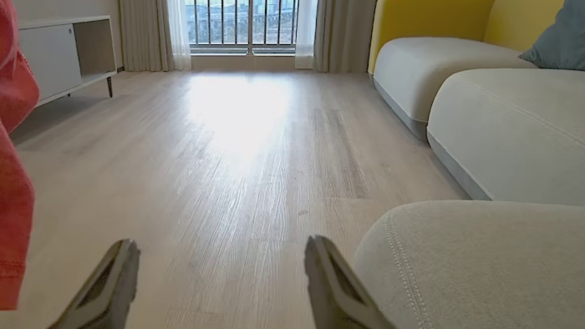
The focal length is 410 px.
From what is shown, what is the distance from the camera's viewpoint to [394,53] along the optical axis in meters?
2.377

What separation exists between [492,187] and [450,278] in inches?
32.54

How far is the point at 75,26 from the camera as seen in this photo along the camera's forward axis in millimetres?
2136

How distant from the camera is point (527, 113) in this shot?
109.1 cm

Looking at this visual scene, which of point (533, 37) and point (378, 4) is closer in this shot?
point (533, 37)

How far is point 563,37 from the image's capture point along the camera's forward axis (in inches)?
64.96

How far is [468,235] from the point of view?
0.475m

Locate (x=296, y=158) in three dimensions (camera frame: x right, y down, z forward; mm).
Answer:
(10, -22, 1665)

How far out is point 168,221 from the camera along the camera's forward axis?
115.9 cm

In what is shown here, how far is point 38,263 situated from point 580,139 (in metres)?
1.201

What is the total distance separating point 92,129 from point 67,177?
0.614 meters

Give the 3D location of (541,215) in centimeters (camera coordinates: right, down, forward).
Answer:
(27.3, 5.8, 51.4)

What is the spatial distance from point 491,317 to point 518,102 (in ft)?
3.125

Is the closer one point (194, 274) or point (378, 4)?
point (194, 274)

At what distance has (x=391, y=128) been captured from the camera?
209.8cm

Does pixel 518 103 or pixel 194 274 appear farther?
pixel 518 103

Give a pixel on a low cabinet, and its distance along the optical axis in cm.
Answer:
(63, 55), 188.6 cm

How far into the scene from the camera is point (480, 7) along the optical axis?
8.686 ft
